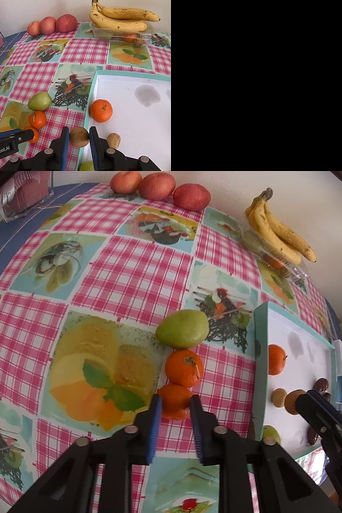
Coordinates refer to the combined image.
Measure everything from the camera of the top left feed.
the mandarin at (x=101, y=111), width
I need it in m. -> 0.039 m
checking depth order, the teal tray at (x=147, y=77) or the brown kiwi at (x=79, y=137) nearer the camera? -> The brown kiwi
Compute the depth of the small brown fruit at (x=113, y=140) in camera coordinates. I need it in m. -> 0.161 m
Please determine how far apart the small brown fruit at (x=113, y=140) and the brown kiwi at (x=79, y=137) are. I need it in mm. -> 72 mm
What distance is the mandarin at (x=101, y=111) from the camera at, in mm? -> 175 mm
